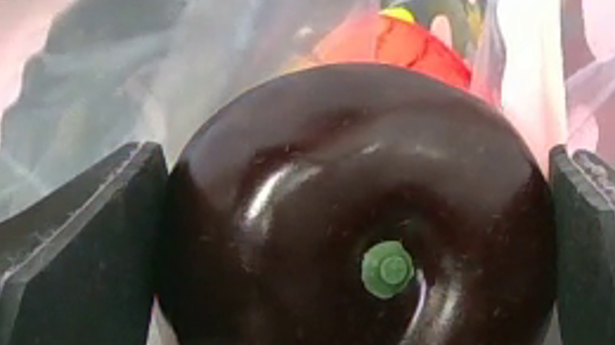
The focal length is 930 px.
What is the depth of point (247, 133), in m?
0.132
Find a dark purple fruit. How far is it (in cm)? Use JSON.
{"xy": [322, 211], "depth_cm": 12.4}
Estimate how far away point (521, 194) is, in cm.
13.3
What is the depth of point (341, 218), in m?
0.125
